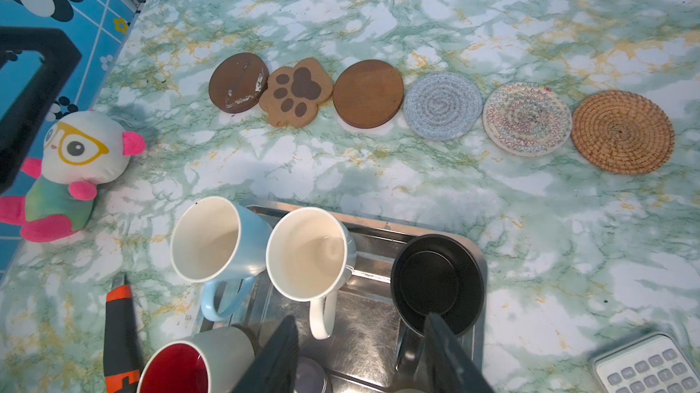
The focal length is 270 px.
The lateral move that lines the hand up with the black cup at (x=438, y=283) is 10 cm right.
Measured along the approach axis, the fingertips are short of the black cup at (x=438, y=283) by 17 cm.
